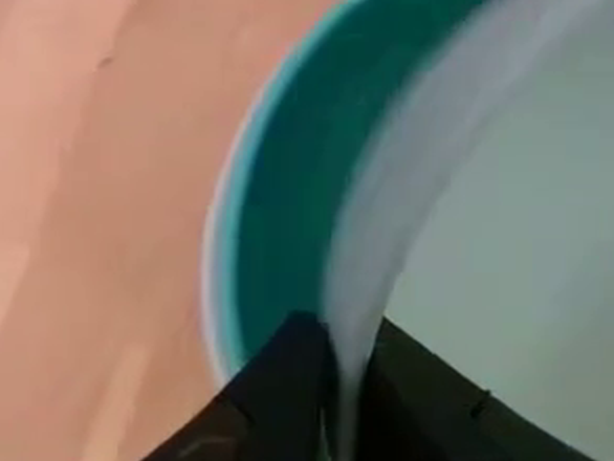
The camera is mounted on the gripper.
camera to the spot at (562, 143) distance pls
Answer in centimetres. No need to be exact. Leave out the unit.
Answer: 12
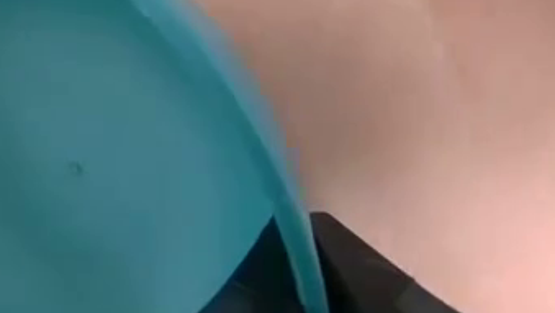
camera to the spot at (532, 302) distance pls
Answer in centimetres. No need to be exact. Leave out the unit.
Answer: 16
